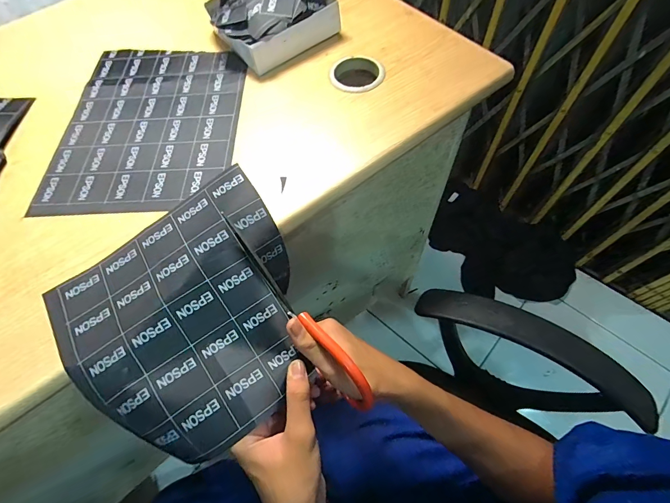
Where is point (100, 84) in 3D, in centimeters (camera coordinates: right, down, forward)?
(-30.3, -21.6, 45.5)

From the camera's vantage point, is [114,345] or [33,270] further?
[33,270]

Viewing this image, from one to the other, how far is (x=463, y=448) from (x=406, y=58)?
0.443 meters

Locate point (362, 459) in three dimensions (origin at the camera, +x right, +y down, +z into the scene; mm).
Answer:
(35, 260, 440)

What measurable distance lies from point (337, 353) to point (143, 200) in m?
0.254

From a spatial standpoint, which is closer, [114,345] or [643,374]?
[114,345]

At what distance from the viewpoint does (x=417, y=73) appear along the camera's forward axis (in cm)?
43.0

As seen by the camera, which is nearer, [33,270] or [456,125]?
[33,270]

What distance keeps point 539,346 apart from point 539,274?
0.718 meters

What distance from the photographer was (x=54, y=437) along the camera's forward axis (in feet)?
1.712

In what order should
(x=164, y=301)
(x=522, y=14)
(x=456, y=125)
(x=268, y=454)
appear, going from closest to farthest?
(x=268, y=454), (x=164, y=301), (x=456, y=125), (x=522, y=14)

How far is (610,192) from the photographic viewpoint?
875 mm

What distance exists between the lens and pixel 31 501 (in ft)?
1.613

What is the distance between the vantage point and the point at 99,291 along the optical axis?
0.317 meters

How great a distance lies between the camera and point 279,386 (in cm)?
29.8

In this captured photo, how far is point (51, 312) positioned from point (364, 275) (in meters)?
0.509

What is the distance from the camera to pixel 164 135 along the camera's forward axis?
408 mm

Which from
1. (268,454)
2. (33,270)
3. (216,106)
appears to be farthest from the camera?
(216,106)

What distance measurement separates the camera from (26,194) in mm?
379

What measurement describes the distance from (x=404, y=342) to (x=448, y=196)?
1.580 feet

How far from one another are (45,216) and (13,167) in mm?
94

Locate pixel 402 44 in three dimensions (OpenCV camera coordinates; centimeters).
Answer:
(8.6, -26.6, 45.2)

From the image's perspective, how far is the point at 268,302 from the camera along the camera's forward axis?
1.041 feet
